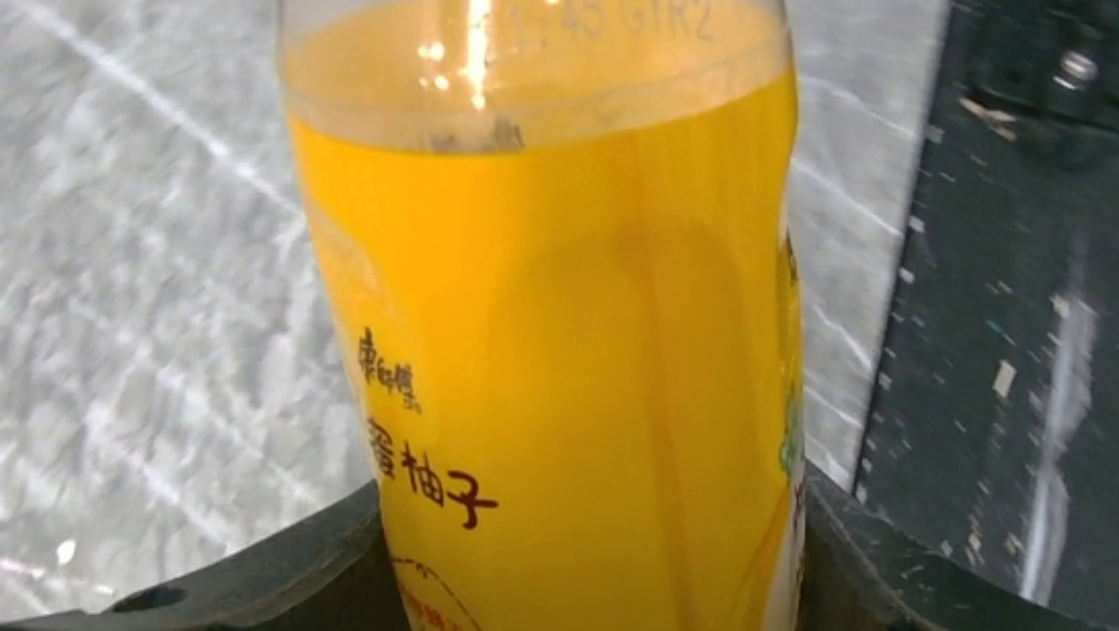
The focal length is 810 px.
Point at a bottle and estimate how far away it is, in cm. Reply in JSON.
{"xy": [536, 60], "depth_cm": 5.6}
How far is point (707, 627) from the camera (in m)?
0.086
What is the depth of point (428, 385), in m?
0.067
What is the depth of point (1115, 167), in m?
0.306
